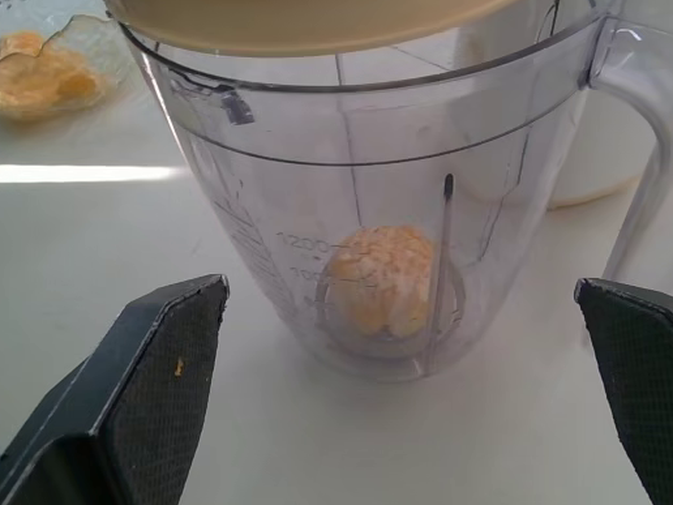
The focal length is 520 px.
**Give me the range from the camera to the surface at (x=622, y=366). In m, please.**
0.084

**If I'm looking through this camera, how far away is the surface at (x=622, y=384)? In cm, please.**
8.4

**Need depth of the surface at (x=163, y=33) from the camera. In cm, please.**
8.6

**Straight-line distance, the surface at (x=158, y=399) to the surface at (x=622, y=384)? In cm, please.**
7.3

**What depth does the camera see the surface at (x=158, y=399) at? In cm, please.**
6.9

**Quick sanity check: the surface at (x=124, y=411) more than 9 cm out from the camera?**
Nope.

